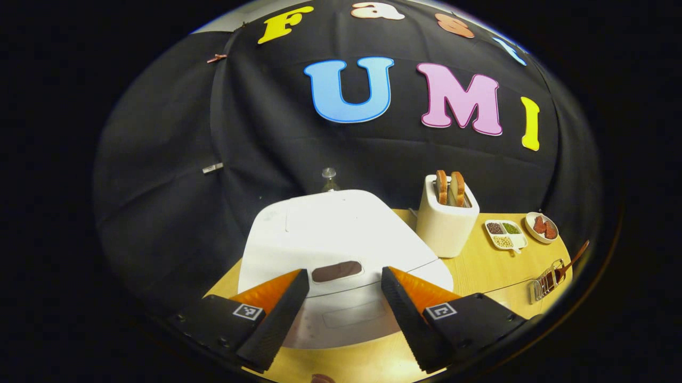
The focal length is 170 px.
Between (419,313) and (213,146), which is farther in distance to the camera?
(213,146)

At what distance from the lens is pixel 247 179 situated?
72.5 centimetres

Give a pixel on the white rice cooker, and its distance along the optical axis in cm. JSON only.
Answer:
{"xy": [335, 234], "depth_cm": 23.5}

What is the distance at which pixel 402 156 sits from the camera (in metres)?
0.55

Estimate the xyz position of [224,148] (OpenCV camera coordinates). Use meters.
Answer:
(-0.579, -0.267, 0.648)

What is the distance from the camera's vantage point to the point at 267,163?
2.230 feet

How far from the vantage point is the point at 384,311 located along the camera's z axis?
4.77 inches

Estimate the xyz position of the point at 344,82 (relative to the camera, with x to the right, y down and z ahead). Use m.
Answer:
(0.003, -0.448, 0.464)

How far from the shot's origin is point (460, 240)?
0.31 meters

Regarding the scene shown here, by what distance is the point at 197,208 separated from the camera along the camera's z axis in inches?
22.23

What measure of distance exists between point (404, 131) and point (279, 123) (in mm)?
465

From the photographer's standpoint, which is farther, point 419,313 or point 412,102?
point 412,102

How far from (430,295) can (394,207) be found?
589 millimetres

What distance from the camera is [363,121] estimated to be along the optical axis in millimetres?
521

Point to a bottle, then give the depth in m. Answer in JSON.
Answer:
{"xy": [329, 180], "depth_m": 0.477}

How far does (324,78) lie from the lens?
46.6 centimetres

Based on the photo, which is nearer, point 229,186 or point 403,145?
point 403,145

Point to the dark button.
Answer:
[337,271]

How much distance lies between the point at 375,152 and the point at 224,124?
2.354 ft

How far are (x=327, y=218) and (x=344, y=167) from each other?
379 millimetres
